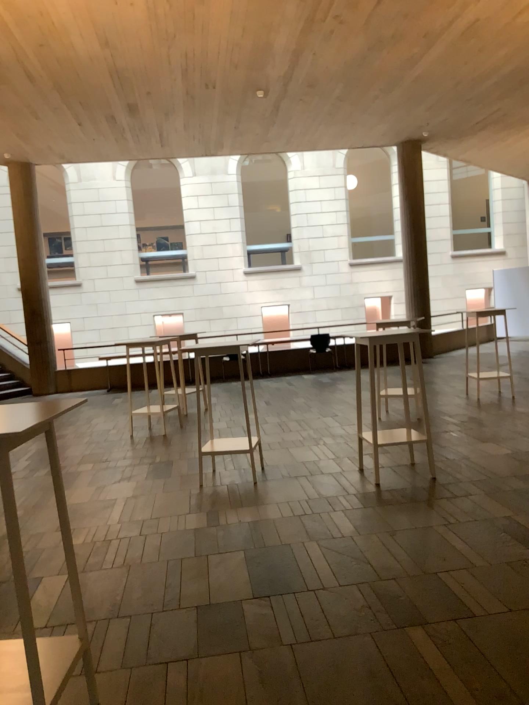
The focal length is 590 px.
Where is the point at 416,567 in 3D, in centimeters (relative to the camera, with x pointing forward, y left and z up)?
(315, -80, -116)

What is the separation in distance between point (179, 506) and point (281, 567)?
1.37m

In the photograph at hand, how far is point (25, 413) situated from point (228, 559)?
192 centimetres

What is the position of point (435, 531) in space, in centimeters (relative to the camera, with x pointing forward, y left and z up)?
(359, -103, -110)

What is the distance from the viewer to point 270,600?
2.93m

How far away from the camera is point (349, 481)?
4668 mm

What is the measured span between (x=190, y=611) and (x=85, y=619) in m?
0.50

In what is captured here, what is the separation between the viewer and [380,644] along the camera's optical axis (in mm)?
2490

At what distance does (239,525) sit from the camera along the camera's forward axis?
3951 millimetres

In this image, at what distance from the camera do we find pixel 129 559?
3570 mm

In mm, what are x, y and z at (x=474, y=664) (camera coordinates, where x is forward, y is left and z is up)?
(2318, -819, -1232)

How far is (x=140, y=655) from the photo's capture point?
8.36 feet

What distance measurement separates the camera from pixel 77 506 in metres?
4.58

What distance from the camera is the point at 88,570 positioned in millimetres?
3457

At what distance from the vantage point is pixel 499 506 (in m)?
3.88
